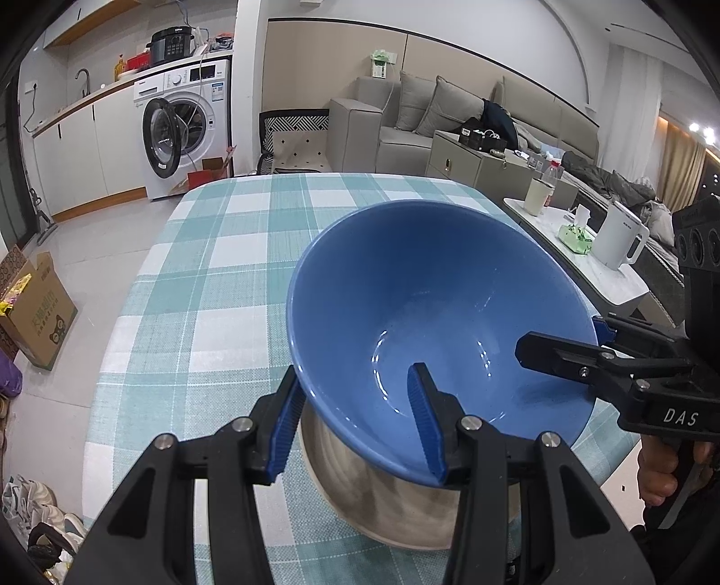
Okay, the cup at (x=536, y=196) versus the blue bowl at (x=428, y=293): which one's closer to the camera?
Options: the blue bowl | the cup
the blue bowl
In this image, is the sofa at (x=409, y=153) over 2000 millimetres away from the camera?
Options: Yes | No
No
depth from camera for the spot at (x=307, y=259)
Options: 134 millimetres | 68 millimetres
134 millimetres
So how far away from us is the spot at (x=546, y=246) in this picture?
Options: 1090 millimetres | 1626 millimetres | 730 millimetres
730 millimetres
delta depth the spot at (x=277, y=137) vs the spot at (x=473, y=393)?
Options: 1637 millimetres | 843 millimetres
1637 millimetres
Give the depth of the beige bowl at (x=382, y=495) relative to the camera.
Options: 92 millimetres | 36 millimetres | 58 millimetres | 147 millimetres
147 millimetres
